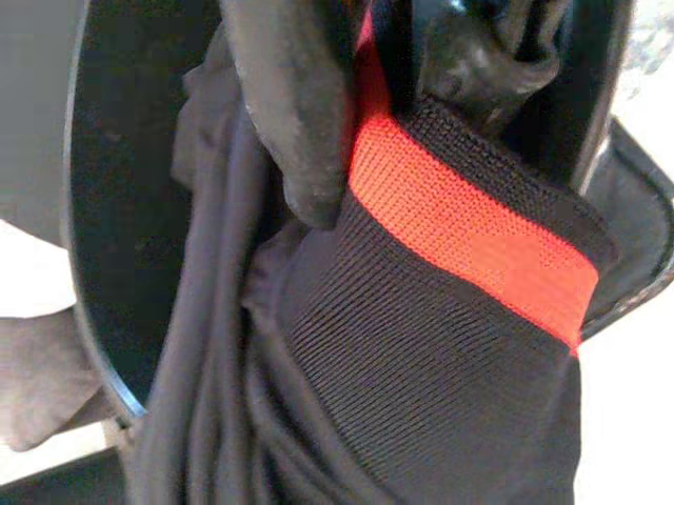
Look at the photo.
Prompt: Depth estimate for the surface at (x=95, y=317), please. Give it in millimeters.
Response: 234

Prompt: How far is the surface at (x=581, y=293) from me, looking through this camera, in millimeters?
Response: 73

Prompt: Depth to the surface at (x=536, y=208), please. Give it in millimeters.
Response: 65

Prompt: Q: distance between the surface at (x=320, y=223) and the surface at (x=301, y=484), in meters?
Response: 0.057

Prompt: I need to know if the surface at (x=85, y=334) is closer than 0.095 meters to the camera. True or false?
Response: False.

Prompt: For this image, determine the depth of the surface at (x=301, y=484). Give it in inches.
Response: 3.6

